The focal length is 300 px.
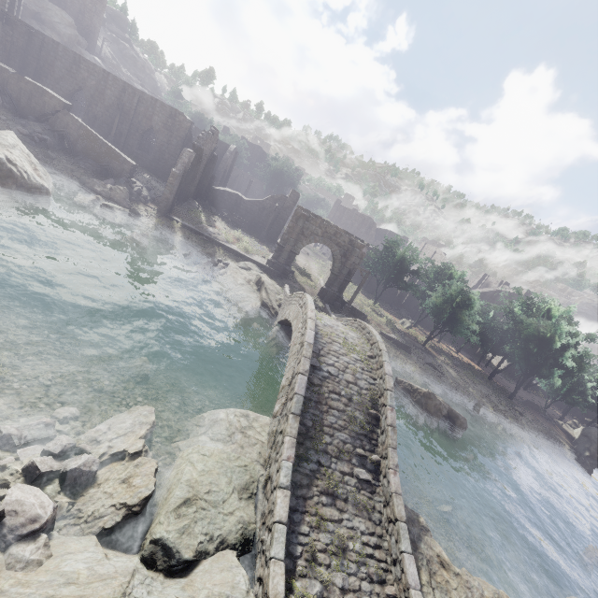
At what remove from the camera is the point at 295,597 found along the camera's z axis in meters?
6.34

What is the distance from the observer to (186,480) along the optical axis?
7.20m

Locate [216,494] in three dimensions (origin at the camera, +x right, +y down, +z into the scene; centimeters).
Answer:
(-207, 489, 748)

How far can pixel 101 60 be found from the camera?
176ft

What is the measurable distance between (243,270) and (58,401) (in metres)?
17.1

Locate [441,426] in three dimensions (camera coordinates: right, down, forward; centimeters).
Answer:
(1030, 922, 2161)

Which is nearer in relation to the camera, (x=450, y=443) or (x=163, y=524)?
(x=163, y=524)

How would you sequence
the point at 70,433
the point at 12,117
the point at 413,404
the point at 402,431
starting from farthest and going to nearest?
the point at 12,117 > the point at 413,404 > the point at 402,431 > the point at 70,433

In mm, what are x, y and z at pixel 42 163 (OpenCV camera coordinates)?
(-18617, -9800, 21703)

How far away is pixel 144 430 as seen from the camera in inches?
328

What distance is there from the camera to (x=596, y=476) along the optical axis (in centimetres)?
3359

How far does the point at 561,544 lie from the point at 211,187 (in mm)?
42241

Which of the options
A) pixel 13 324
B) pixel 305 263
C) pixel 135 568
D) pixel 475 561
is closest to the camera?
pixel 135 568

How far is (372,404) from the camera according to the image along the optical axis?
11.8m

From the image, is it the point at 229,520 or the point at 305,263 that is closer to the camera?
the point at 229,520

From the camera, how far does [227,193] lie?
35656mm

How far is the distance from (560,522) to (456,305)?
18924 millimetres

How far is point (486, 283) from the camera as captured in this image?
57750mm

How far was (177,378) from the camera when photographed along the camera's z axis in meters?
12.5

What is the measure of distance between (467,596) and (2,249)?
2259cm

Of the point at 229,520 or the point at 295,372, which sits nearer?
the point at 229,520

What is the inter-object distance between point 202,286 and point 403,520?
58.0 feet

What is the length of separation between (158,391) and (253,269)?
15626 millimetres
